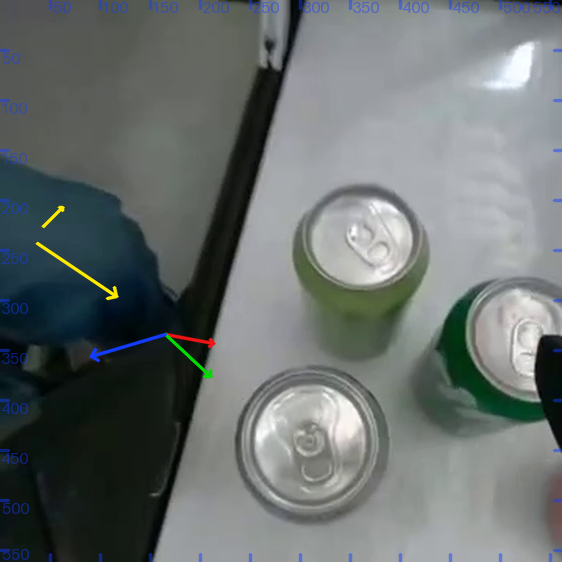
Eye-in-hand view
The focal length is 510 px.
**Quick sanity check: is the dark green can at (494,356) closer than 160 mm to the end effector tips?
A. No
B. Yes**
B.

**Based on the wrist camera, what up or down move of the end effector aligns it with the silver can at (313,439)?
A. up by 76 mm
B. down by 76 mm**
B.

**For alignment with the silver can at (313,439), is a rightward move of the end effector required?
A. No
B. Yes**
A.

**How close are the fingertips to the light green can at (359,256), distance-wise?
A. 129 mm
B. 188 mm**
A.

